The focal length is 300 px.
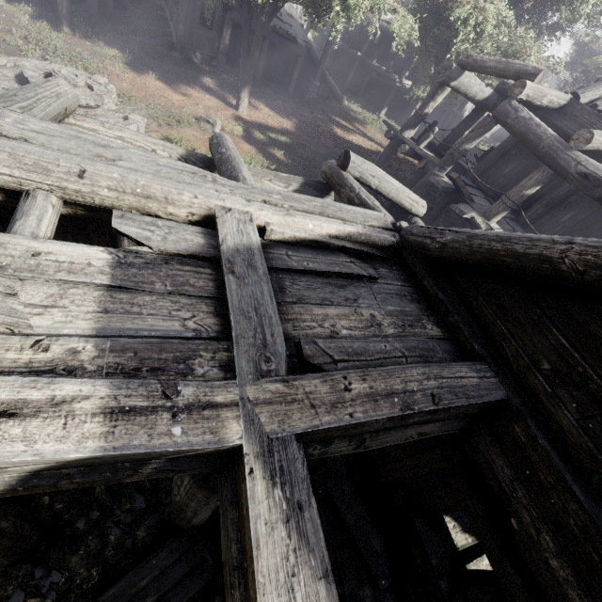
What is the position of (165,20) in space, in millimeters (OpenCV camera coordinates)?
(-8975, -18540, 19875)

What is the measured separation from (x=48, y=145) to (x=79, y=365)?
6.74 ft

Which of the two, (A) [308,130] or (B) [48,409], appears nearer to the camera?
(B) [48,409]

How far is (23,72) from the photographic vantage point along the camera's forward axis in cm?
835

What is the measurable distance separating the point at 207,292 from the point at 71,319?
0.90m

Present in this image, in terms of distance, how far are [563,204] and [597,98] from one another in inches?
137

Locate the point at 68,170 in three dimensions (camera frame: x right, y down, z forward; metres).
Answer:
(-1.90, -1.06, 2.46)

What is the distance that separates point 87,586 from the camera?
3.96 m

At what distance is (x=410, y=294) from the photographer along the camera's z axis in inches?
143

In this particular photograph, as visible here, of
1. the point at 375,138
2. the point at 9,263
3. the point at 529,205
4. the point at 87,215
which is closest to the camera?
the point at 9,263

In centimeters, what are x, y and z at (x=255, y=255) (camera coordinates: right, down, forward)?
(-41, -41, 272)

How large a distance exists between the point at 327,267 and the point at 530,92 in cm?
875

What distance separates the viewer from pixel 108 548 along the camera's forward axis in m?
4.19

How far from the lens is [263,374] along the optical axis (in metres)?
2.01

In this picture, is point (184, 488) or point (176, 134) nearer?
point (184, 488)

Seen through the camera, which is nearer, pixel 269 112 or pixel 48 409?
pixel 48 409

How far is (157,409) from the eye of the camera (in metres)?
1.61

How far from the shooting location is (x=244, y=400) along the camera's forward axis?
1842 mm

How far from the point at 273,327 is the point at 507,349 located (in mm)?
2368

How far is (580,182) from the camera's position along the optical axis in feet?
22.4

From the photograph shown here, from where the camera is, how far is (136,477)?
1.80 m

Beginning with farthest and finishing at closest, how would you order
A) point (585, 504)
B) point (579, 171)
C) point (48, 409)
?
point (579, 171), point (585, 504), point (48, 409)

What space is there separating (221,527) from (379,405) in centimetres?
128
